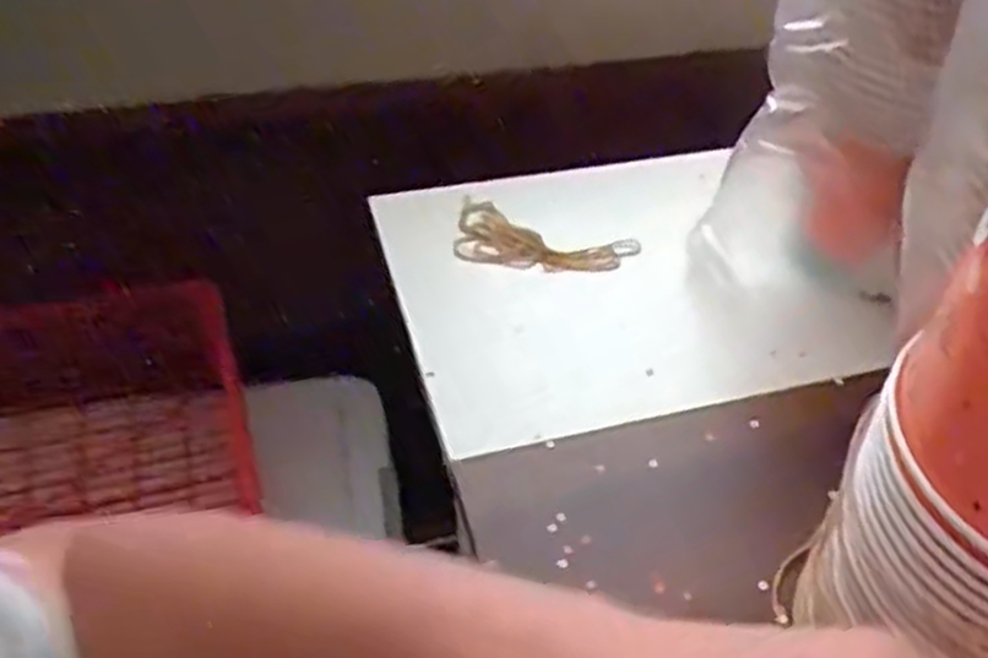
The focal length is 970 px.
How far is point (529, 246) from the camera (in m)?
0.69
